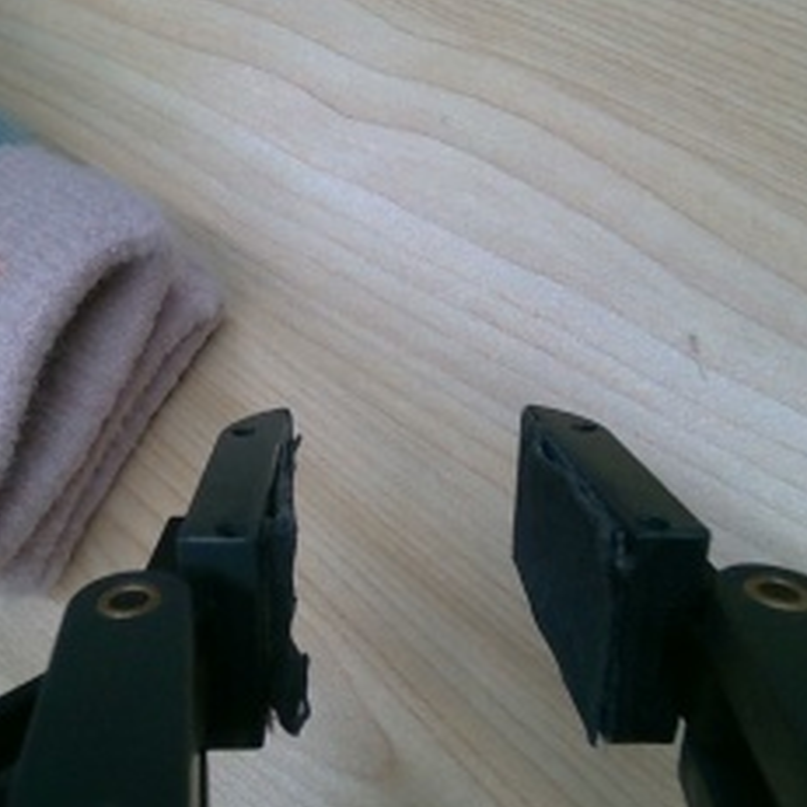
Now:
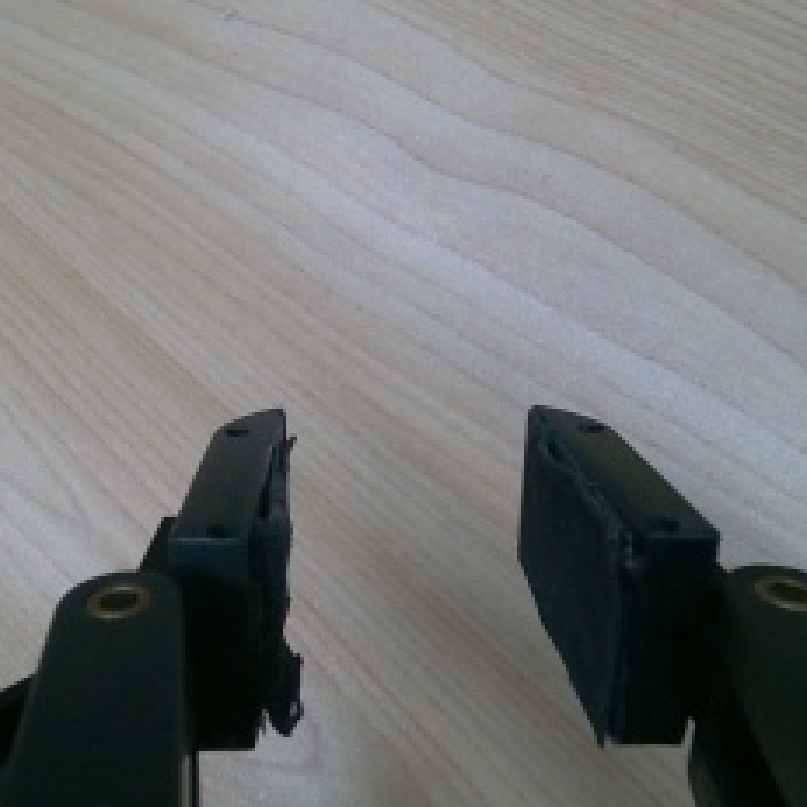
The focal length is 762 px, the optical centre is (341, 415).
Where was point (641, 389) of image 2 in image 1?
[531, 300]
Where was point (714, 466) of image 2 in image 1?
[596, 364]
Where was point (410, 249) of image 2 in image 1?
[322, 187]
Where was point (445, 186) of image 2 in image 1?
[353, 130]
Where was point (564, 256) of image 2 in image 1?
[461, 186]
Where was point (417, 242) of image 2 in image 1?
[329, 181]
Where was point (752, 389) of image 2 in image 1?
[629, 295]
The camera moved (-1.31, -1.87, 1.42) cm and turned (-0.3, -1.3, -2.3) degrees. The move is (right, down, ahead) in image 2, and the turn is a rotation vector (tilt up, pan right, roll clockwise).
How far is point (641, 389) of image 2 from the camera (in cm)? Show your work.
In image 1: (531, 300)
Lens distortion: small
Corrected for the turn = (531, 300) rotated by (0.3, 1.3, 2.3) degrees = (554, 303)
Parallax in x = 554 - 641 = -87 px
Pixels from centre = 554 - 341 = 213 px
Depth = (focal length · move right - pixels from centre · move ahead) / parallax = (762 · (-1.31) - 213 · 1.42) / (-87) = (-998.22 - 302.46) / (-87) = -1300.68 / (-87) = 15.0 cm
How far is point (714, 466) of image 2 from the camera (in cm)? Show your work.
In image 1: (596, 364)
Lens distortion: small
Corrected for the turn = (596, 364) rotated by (0.3, 1.3, 2.3) degrees = (617, 370)
Parallax in x = 617 - 714 = -97 px
Pixels from centre = 617 - 341 = 276 px
Depth = (focal length · move right - pixels from centre · move ahead) / parallax = (762 · (-1.31) - 276 · 1.42) / (-97) = (-998.22 - 391.92) / (-97) = -1390.14 / (-97) = 14.3 cm
